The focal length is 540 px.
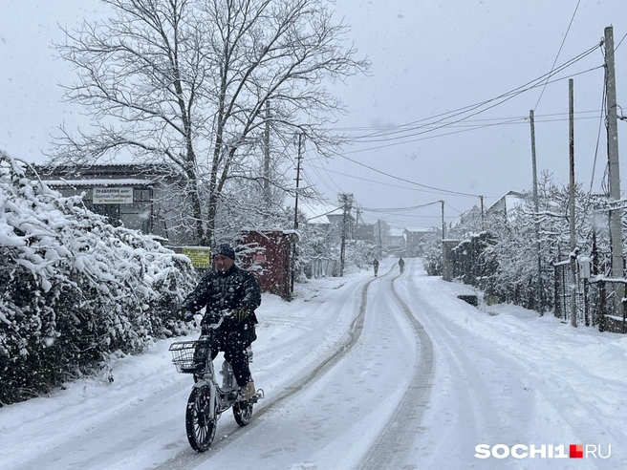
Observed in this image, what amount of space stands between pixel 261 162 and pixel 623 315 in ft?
38.2

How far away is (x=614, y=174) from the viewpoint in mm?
14055

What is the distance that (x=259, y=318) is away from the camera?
15.8 m

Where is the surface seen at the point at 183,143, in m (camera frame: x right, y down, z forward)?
(-4.09, -2.88, 17.03)

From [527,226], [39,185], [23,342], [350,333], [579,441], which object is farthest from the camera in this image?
[527,226]

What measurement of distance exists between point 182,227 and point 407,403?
49.8ft

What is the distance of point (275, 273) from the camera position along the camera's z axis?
22641 millimetres

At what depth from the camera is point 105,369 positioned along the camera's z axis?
714cm

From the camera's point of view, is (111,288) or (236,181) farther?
(236,181)

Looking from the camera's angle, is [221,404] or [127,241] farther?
[127,241]

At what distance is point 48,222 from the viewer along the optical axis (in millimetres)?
6504

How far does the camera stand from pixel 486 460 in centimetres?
423

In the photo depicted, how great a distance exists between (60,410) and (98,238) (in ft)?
8.89

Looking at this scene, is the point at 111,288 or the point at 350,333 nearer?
the point at 111,288

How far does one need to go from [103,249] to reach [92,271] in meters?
0.76

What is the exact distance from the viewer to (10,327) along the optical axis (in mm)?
5547

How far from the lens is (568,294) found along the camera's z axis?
1805cm

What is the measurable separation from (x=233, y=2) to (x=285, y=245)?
32.6ft

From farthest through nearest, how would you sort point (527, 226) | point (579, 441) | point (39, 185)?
1. point (527, 226)
2. point (39, 185)
3. point (579, 441)

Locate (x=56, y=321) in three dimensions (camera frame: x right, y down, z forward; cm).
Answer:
(-306, 103, 643)

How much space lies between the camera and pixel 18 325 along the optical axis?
18.7 feet

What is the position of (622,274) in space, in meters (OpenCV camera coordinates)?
(7.77, 1.00, 13.56)

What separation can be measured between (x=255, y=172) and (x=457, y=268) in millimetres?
33296
